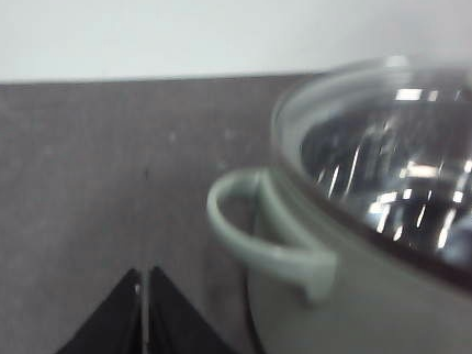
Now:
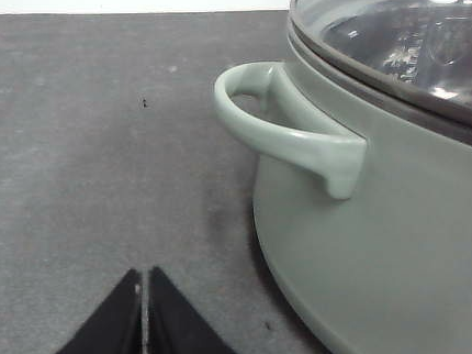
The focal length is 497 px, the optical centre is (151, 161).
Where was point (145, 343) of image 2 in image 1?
on the gripper
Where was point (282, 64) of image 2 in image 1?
[267, 171]
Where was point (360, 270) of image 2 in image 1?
out of view
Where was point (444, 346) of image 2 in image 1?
out of view
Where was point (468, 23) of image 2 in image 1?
[434, 117]
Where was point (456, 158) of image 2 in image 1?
[406, 283]
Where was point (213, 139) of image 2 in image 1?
hidden
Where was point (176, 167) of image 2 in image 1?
[176, 241]
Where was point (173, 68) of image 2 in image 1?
[173, 137]
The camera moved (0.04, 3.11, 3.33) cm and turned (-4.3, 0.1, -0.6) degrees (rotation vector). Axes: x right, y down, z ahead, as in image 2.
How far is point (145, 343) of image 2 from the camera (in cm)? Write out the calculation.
Match in image 1: it moves with the camera, so can't triangulate
Estimated depth ≈ 11.8 cm
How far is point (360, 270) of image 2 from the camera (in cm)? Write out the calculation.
Match in image 1: out of view, so can't triangulate
Estimated depth ≈ 18.8 cm
